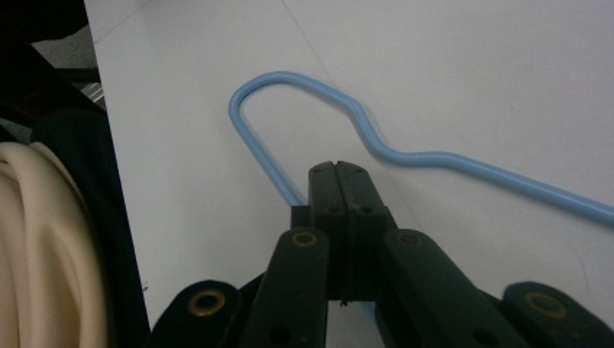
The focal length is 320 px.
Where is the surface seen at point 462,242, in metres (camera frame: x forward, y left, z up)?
(0.096, -0.048, -0.021)

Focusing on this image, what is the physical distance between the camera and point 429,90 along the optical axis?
112 millimetres

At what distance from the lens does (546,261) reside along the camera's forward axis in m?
0.088

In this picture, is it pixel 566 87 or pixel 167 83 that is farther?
pixel 167 83

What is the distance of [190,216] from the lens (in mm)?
131

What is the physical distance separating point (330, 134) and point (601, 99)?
0.274 ft

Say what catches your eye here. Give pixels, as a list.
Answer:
- blue hanger (406,154)

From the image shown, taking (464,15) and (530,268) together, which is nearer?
(530,268)

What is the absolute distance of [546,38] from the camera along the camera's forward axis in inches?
4.06

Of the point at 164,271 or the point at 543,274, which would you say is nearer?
the point at 543,274

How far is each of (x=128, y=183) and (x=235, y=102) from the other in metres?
0.064

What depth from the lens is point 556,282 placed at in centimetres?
8.6

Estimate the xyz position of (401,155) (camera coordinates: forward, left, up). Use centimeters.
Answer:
(10.8, -3.3, 0.6)

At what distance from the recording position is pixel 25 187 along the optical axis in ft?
0.686

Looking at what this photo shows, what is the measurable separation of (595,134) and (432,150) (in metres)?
0.045

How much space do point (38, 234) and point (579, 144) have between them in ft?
0.882

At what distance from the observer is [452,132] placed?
10.5cm

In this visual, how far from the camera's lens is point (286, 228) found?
11.6 cm
